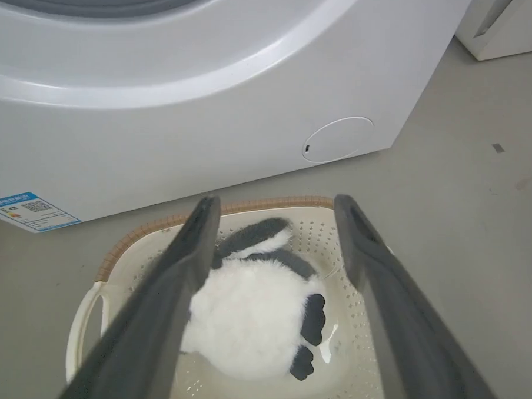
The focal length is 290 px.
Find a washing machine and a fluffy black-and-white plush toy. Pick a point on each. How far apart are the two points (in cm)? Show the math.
Washing machine: at (114, 97), depth ≈ 27.9 cm
Fluffy black-and-white plush toy: at (258, 302), depth ≈ 30.3 cm
Offset in the image plane ≈ 25.2 cm
Depth offset = 30.3 − 27.9 = 2.4 cm
Distance = √(offset in the image plane² + depth offset²) = √(25.2² + 2.4²) = 25.3 cm
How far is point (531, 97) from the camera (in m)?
0.59
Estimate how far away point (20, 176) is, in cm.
32.7
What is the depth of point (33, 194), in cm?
36.0
